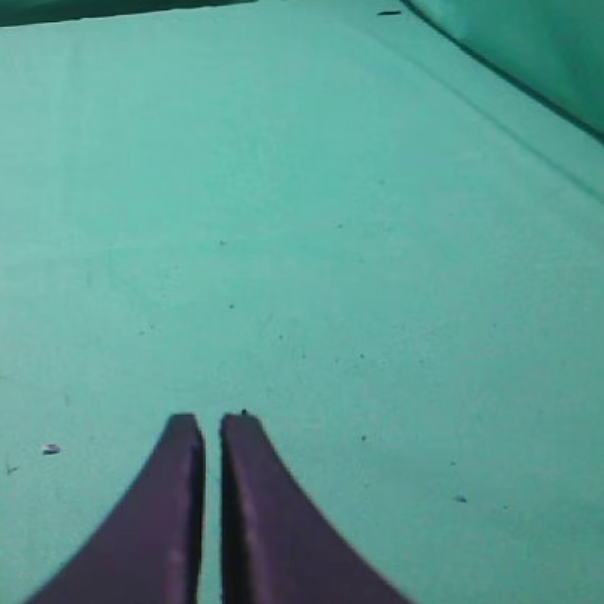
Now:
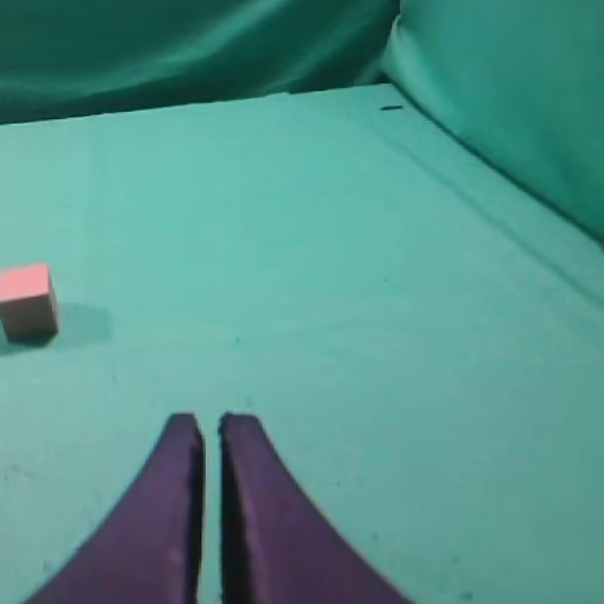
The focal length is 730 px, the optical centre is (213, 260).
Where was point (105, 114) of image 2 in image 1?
[84, 19]
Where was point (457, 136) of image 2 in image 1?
[458, 40]
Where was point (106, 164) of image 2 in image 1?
[84, 70]
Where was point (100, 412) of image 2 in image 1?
[72, 315]
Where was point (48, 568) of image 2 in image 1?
[12, 470]
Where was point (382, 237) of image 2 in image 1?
[377, 141]
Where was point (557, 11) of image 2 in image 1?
out of view
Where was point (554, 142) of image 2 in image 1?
[564, 38]
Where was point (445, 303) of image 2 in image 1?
[443, 206]
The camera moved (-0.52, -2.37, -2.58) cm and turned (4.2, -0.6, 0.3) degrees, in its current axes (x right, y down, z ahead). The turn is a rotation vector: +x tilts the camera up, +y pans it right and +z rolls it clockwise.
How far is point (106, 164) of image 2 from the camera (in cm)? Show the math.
In image 1: (84, 70)
Lens distortion: small
Corrected for the turn = (84, 70) rotated by (-4.2, 0.6, -0.3) degrees = (93, 127)
Parallax in y = 127 - 164 = -37 px
Pixels from centre = 127 - 260 = -133 px
Depth = (focal length * move down - pixels from centre * move ahead) / parallax = (730 * (-2.37) - (-133) * (-2.58)) / (-37) = (-1730.1 - 343.14) / (-37) = -2073.24 / (-37) = 56.0 cm
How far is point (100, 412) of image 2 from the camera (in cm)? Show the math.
In image 1: (72, 315)
Lens distortion: small
Corrected for the turn = (72, 315) rotated by (-4.2, 0.6, -0.3) degrees = (79, 370)
Parallax in y = 370 - 412 = -42 px
Pixels from centre = 370 - 260 = 110 px
Depth = (focal length * move down - pixels from centre * move ahead) / parallax = (730 * (-2.37) - 110 * (-2.58)) / (-42) = (-1730.1 - (-283.8)) / (-42) = -1446.3 / (-42) = 34.4 cm
